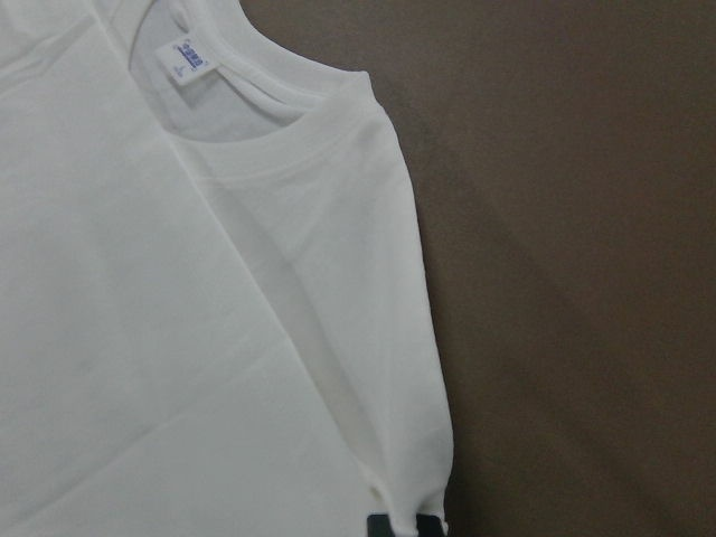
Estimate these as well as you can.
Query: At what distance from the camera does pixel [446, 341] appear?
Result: about 8.1 inches
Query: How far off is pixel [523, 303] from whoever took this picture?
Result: about 8.1 inches
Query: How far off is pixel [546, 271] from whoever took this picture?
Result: about 8.2 inches
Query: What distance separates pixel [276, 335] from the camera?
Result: about 8.6 inches
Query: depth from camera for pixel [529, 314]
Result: about 8.0 inches
